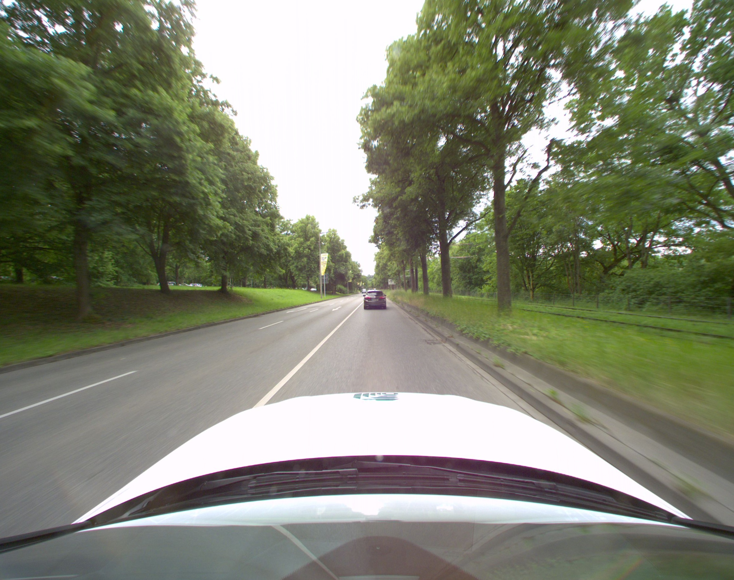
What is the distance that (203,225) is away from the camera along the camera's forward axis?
12.4 m

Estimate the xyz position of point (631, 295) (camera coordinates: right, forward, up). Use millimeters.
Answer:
(18311, 19353, -476)

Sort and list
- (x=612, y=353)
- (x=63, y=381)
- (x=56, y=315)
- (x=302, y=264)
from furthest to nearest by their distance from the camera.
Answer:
(x=302, y=264)
(x=56, y=315)
(x=63, y=381)
(x=612, y=353)

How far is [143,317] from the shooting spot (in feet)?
44.8

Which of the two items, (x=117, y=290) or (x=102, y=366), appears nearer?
(x=102, y=366)

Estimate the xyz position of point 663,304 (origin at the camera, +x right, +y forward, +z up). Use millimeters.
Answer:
(19109, 17993, -1006)

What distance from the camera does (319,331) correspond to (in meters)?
10.3

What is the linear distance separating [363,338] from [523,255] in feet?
93.5

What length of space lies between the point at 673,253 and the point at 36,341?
45.9 meters

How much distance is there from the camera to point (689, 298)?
15739mm

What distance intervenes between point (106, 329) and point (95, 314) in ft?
3.77

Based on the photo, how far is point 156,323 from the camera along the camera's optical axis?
12.0m

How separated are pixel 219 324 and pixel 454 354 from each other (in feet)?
41.2

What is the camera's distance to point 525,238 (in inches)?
1193

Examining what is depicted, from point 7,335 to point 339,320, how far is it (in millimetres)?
11105

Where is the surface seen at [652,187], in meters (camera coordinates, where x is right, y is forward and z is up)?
(5.13, 5.03, 1.82)

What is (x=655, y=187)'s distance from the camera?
504 cm

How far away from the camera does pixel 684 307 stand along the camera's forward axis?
635 inches

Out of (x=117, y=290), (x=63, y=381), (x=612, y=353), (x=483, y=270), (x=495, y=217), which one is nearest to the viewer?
(x=612, y=353)

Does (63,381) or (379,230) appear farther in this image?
(379,230)

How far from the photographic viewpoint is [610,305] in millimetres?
19518

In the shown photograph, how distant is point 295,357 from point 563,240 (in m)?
28.1

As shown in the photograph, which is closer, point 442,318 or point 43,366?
point 43,366
